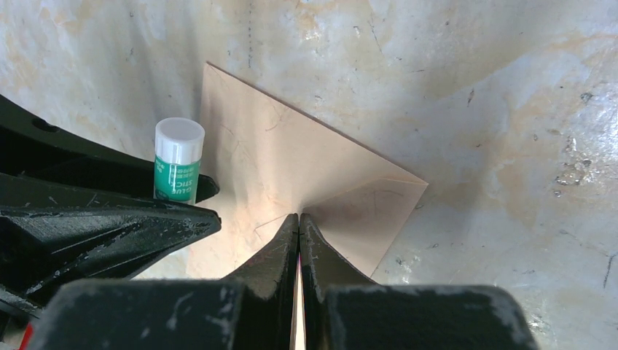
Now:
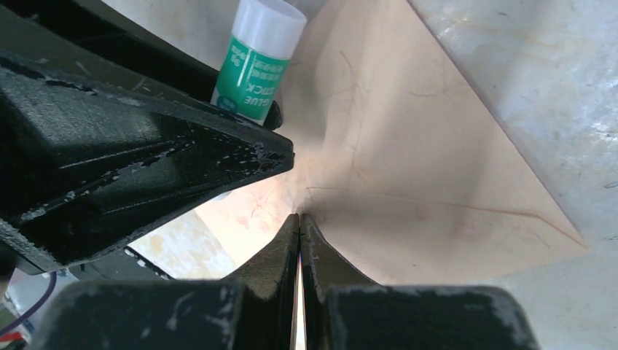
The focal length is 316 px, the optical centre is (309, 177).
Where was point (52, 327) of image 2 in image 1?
on the gripper
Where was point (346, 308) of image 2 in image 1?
on the gripper
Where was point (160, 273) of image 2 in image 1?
hidden
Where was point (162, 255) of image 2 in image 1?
hidden
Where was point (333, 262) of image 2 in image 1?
on the gripper
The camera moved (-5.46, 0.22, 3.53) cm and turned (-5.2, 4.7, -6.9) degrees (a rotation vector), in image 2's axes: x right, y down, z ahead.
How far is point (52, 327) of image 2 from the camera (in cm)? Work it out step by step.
Match in image 1: it moves with the camera, so can't triangulate
Estimated depth ≈ 3.1 cm
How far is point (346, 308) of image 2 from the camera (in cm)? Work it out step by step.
Match in image 1: it moves with the camera, so can't triangulate
Estimated depth ≈ 3.2 cm
